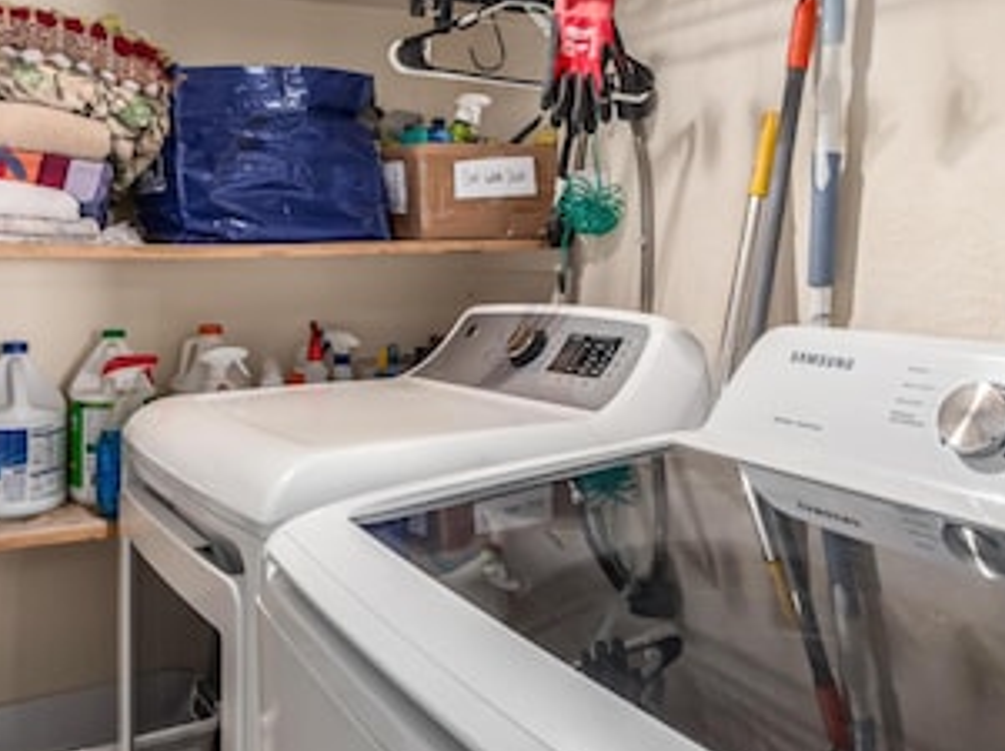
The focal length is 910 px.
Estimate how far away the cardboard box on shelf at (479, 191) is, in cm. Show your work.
Edges: (384, 183), (555, 183)
Actual span ≈ 38.2 cm
Apparent span = 555 - 384 = 171 px
Depth = focal length · actual span / apparent span = 910 · 38.2 / 171 = 203.3 cm
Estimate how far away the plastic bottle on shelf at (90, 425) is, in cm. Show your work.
Edges: (108, 326), (70, 501)
Actual span ≈ 38.0 cm
Apparent span = √((108 - 70)² + (501 - 326)²) = 179 px
Depth = focal length · actual span / apparent span = 910 · 38.0 / 179 = 193.2 cm
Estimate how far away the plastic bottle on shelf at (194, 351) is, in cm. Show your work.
Edges: (216, 322), (173, 390)
Actual span ≈ 18.8 cm
Apparent span = √((216 - 173)² + (390 - 322)²) = 80 px
Depth = focal length · actual span / apparent span = 910 · 18.8 / 80 = 213.8 cm
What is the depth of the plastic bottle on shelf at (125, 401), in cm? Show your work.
Edges: (128, 352), (114, 519)
Actual span ≈ 35.6 cm
Apparent span = √((128 - 114)² + (519 - 352)²) = 168 px
Depth = focal length · actual span / apparent span = 910 · 35.6 / 168 = 192.8 cm
